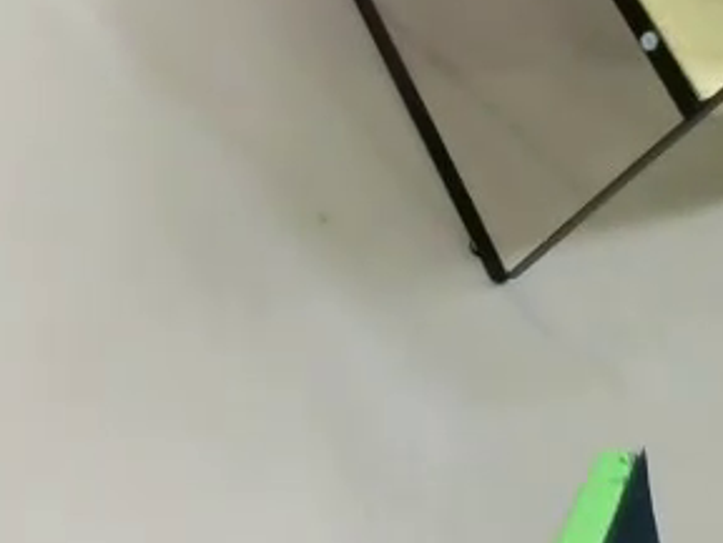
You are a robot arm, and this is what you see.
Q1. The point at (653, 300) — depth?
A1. About 56.4cm.

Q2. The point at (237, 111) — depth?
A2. About 45.7cm.

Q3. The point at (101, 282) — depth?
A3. About 36.6cm.

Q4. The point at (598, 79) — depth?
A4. About 66.1cm.

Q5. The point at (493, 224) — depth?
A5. About 51.5cm.

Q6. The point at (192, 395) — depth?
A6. About 36.3cm.

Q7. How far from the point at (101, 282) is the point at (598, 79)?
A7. Close to 43.8cm.

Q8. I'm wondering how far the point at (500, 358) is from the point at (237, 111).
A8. Estimated: 18.7cm.

